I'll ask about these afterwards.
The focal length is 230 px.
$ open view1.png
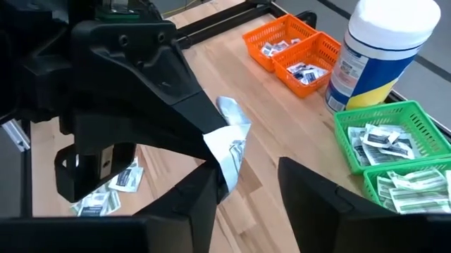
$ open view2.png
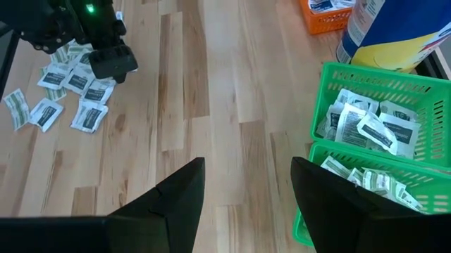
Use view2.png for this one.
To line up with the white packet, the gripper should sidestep left.
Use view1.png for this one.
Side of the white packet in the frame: right.
